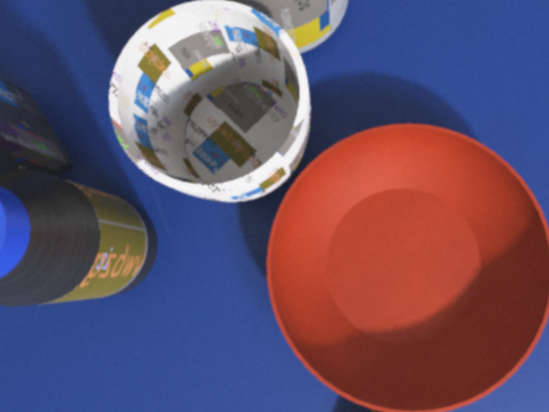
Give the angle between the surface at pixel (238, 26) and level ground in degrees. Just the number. 89
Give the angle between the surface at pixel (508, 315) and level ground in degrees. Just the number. 46
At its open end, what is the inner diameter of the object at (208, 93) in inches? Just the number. 2.6
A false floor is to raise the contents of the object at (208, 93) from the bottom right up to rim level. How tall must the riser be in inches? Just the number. 2.8
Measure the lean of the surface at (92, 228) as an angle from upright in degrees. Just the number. 1
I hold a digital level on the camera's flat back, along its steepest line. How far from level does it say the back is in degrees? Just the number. 9
